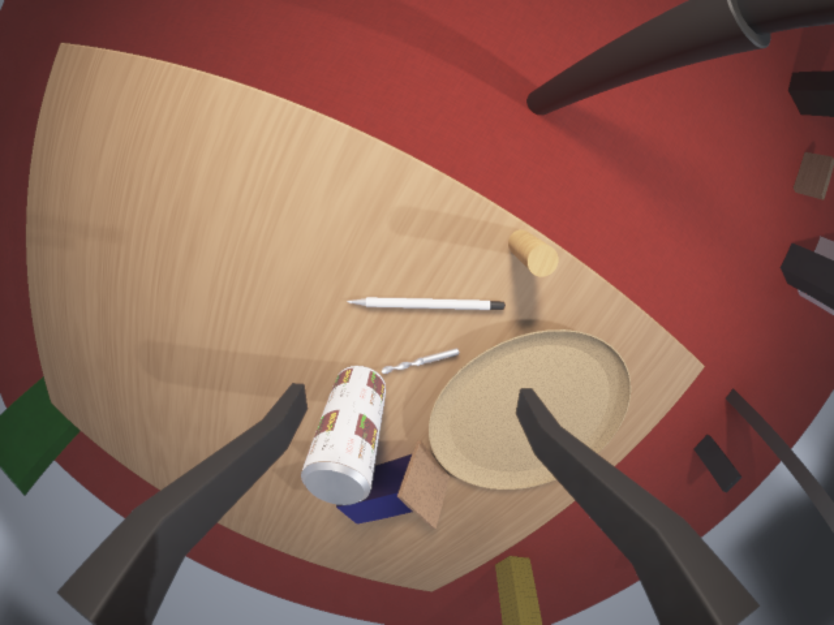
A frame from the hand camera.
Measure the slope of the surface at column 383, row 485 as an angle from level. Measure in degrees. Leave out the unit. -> 90
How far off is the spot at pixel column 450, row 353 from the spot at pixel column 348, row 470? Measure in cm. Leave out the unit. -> 14.8
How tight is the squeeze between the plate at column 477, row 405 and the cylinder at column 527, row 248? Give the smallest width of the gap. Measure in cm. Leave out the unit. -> 6.8
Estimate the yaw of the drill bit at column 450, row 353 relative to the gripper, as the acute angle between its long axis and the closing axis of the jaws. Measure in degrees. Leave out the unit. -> 19
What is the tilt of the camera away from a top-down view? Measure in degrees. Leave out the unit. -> 24
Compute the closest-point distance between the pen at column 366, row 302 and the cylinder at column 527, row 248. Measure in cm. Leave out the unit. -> 4.3
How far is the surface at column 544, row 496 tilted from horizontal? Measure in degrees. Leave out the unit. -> 0
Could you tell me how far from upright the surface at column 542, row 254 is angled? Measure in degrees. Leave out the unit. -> 90
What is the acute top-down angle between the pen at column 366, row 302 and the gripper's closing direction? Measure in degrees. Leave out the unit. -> 0
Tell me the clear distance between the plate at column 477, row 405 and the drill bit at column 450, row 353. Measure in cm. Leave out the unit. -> 1.2
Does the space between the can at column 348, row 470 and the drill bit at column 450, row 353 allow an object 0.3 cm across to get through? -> yes
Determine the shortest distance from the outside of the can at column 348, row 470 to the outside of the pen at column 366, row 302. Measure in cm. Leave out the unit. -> 6.5
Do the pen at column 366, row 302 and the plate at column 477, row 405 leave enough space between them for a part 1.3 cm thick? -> yes
